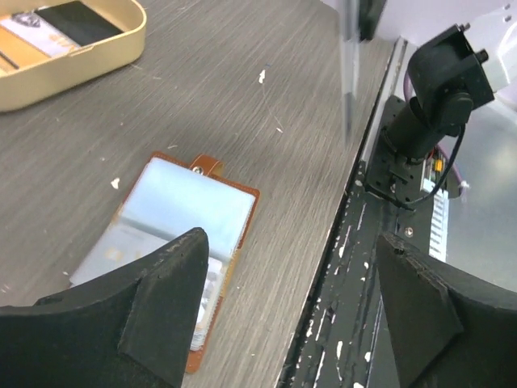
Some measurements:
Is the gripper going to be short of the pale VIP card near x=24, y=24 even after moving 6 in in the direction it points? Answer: Yes.
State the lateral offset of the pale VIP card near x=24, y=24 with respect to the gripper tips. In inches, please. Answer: Left 10 in.
